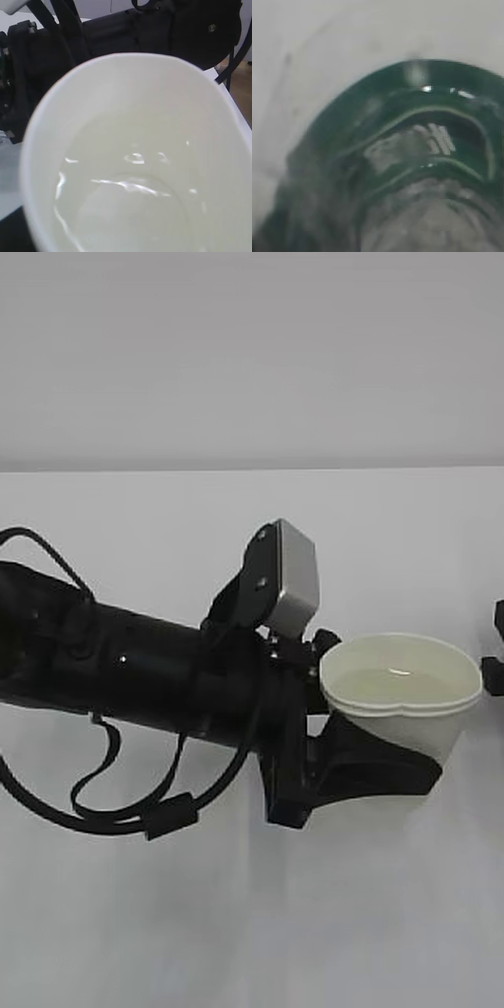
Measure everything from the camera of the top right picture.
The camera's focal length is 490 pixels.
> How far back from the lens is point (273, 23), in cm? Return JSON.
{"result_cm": 28.5}
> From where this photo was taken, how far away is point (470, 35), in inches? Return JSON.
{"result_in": 11.0}
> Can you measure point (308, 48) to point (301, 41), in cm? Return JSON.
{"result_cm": 0.8}
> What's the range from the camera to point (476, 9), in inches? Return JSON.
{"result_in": 11.6}
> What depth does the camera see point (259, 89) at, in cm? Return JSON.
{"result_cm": 24.6}
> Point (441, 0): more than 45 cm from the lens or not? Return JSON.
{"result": false}
